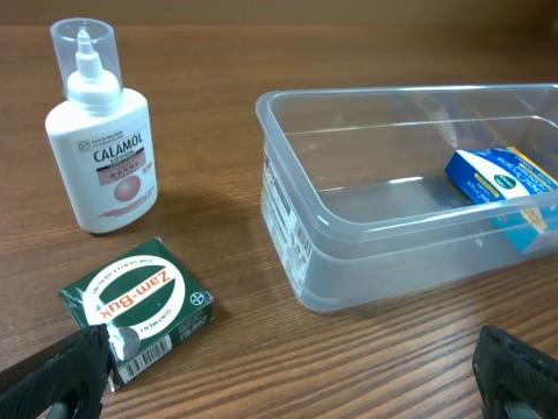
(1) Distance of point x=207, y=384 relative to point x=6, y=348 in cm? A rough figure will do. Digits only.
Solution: 11
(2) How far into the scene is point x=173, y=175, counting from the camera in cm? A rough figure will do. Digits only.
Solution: 33
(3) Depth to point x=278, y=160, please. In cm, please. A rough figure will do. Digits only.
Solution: 22
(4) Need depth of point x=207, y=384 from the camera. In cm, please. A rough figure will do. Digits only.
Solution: 21
